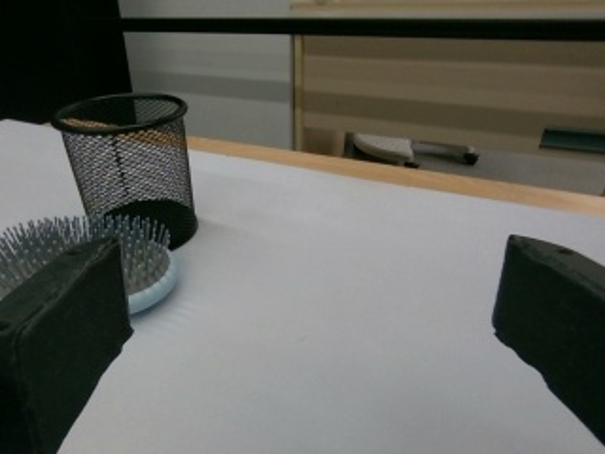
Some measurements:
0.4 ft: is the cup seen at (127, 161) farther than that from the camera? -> yep
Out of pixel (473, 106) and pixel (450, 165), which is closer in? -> pixel (473, 106)
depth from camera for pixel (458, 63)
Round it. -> 4 ft
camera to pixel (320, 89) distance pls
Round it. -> 5 ft
